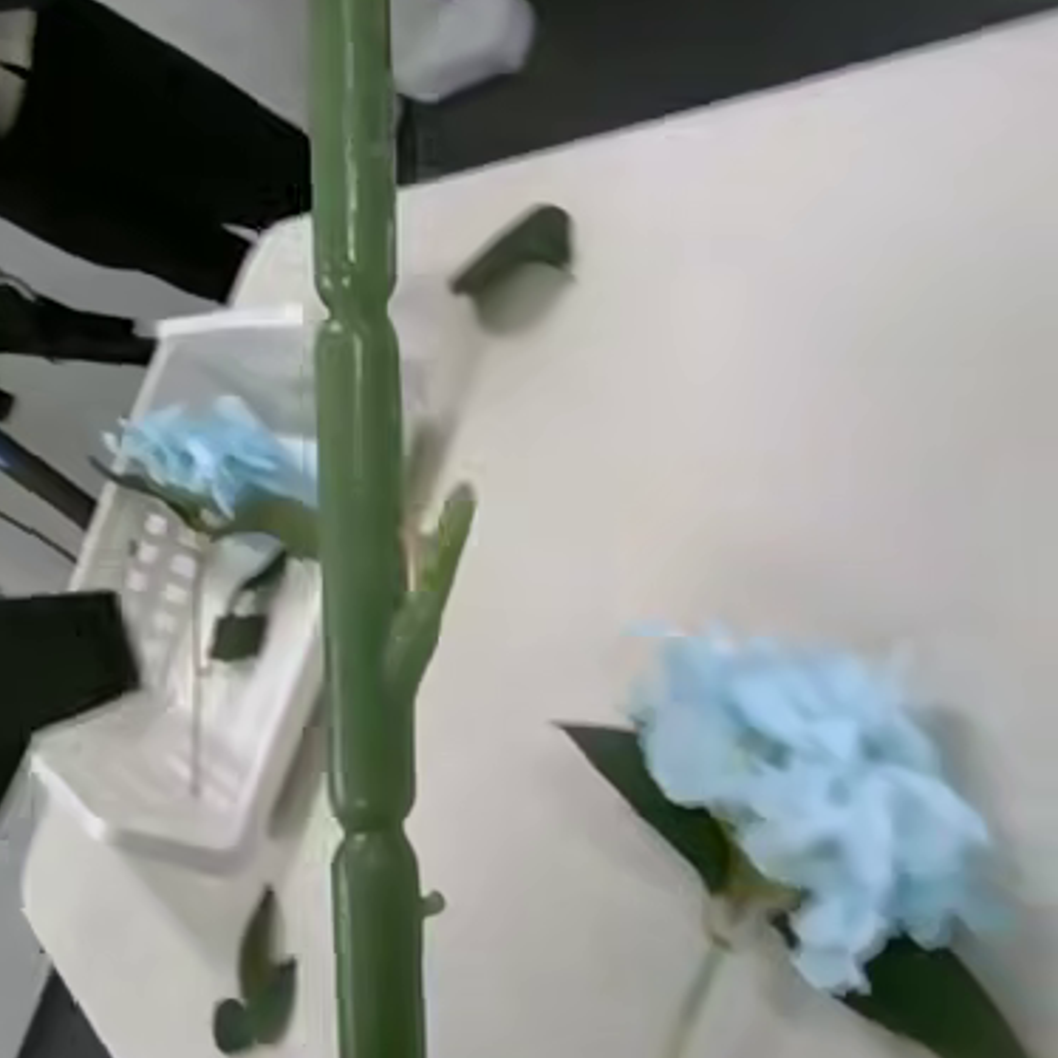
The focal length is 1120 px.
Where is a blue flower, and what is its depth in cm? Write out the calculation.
Position in the image: (824, 779)
Opposite edges: (716, 632), (898, 931)
Apparent size = sqrt((898 - 716)^2 + (931 - 632)^2) = 350 px
True size ≈ 12.4 cm
Depth = focal length * true size / apparent size = 1120 * 12.4 / 350 = 39.7 cm
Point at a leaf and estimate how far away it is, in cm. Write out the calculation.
Position in the image: (705, 847)
Opposite edges: (593, 728), (728, 872)
Apparent size = sqrt((728 - 593)^2 + (872 - 728)^2) = 197 px
True size ≈ 7.5 cm
Depth = focal length * true size / apparent size = 1120 * 7.5 / 197 = 42.6 cm
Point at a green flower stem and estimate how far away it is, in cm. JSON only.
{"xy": [691, 1005], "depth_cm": 46.3}
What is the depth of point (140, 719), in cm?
94.6
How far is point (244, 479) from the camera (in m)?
0.777
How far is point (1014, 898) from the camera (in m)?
0.375
